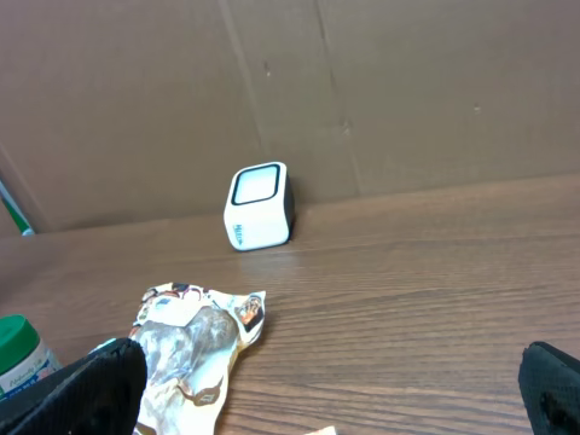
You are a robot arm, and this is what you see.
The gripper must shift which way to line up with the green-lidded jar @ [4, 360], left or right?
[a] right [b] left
[b]

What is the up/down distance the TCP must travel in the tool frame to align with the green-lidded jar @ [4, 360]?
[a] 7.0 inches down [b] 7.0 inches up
[a]

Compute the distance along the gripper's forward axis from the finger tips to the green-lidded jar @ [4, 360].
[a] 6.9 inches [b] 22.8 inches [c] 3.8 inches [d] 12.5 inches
[a]

